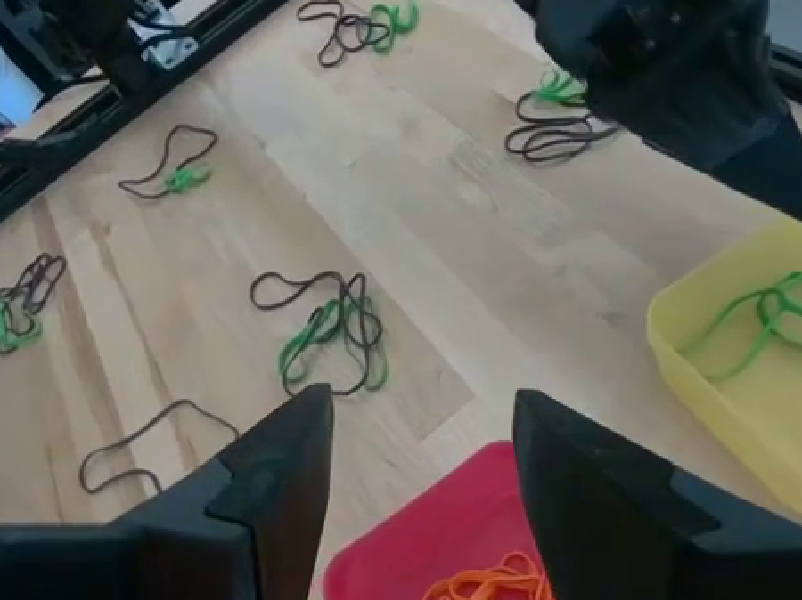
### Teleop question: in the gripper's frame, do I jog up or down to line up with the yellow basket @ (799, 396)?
Down.

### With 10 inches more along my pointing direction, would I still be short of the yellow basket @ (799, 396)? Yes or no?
No.

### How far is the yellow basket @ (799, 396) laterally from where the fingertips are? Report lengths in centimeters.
Right: 21.8 centimeters.

